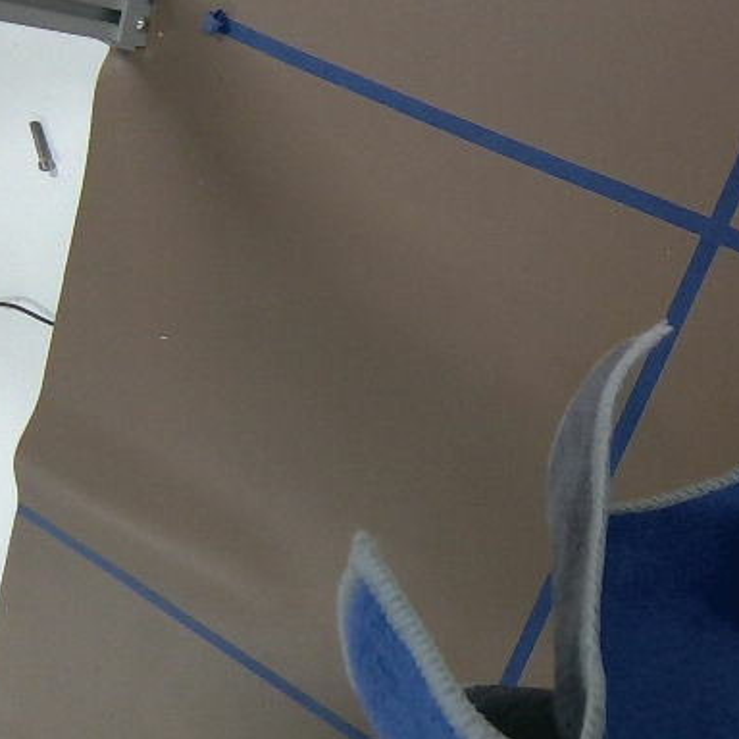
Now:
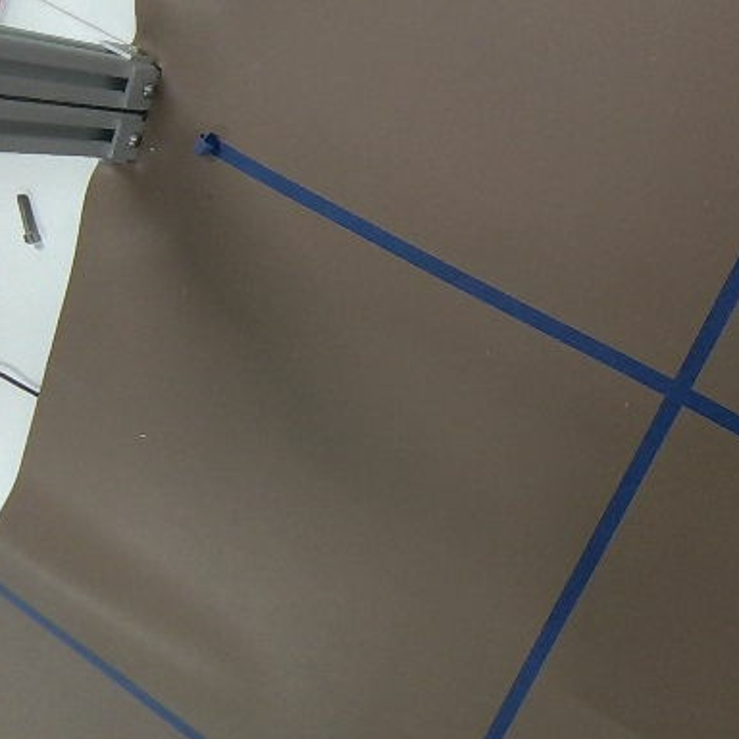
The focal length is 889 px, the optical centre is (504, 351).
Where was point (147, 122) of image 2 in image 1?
[154, 5]
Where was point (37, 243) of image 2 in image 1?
[52, 170]
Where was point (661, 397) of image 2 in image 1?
[697, 238]
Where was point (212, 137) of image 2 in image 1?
[221, 14]
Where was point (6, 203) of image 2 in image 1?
[19, 130]
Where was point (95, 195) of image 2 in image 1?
[104, 87]
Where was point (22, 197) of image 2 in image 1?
[34, 123]
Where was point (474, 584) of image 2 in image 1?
[510, 459]
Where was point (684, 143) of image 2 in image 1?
out of view
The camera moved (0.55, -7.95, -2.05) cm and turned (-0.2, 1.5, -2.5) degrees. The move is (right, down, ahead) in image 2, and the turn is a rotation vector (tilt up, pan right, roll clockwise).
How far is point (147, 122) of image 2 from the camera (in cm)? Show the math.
Same point in image 1: (154, 5)
Lens distortion: small
Corrected for the turn = (154, 5) rotated by (0.2, -1.5, 2.5) degrees = (142, -18)
Parallax in y = -18 − 122 = -140 px
Pixels from centre = -18 − 351 = -369 px
Depth = (focal length × move down − pixels from centre × move ahead) ÷ parallax = (889 × (-7.95) − (-369) × (-2.05)) ÷ (-140) = (-7067.55 − 756.45) ÷ (-140) = -7824 ÷ (-140) = 55.9 cm
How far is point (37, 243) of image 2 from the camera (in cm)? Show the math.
Same point in image 1: (52, 170)
Lens distortion: small
Corrected for the turn = (52, 170) rotated by (0.2, -1.5, 2.5) degrees = (31, 144)
Parallax in y = 144 − 243 = -99 px
Pixels from centre = 144 − 351 = -207 px
Depth = (focal length × move down − pixels from centre × move ahead) ÷ parallax = (889 × (-7.95) − (-207) × (-2.05)) ÷ (-99) = (-7067.55 − 424.35) ÷ (-99) = -7491.9 ÷ (-99) = 75.7 cm
